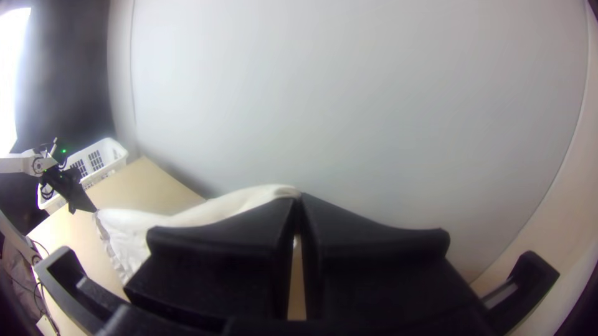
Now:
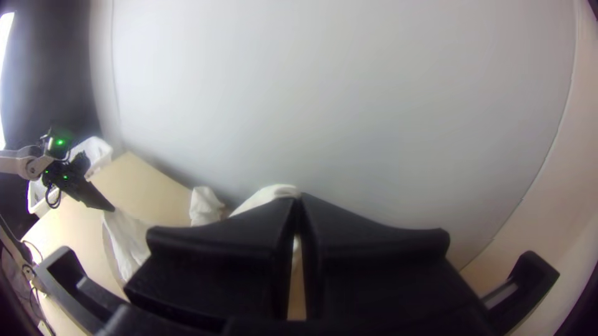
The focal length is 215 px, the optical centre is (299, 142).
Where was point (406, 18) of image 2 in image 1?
[425, 44]
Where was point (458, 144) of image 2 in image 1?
[467, 167]
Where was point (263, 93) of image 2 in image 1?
[282, 109]
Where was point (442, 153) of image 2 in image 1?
[452, 175]
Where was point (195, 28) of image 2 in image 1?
[216, 39]
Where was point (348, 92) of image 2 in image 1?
[366, 114]
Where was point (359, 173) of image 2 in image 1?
[371, 191]
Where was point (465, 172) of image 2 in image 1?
[472, 194]
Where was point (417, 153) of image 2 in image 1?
[428, 175]
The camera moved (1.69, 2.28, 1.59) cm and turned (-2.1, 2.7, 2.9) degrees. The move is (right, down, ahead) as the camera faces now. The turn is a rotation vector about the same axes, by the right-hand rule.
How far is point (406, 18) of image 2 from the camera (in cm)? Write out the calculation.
In image 1: (425, 44)
Lens distortion: too large to triangulate
Depth by eye ≈ 35.4 cm
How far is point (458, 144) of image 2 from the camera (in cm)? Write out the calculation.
In image 1: (467, 167)
Lens distortion: too large to triangulate
Depth by eye ≈ 42.1 cm
